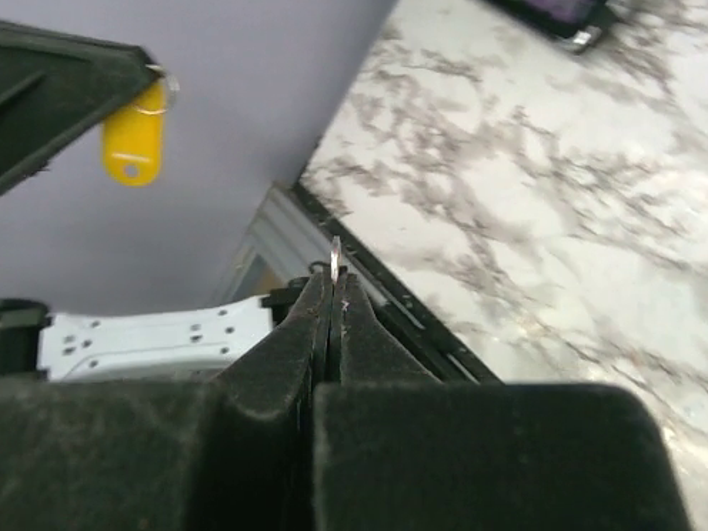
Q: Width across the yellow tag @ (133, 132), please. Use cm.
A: roughly 2.2 centimetres
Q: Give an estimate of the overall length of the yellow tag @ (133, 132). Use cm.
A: Best guess, 3.2 centimetres.
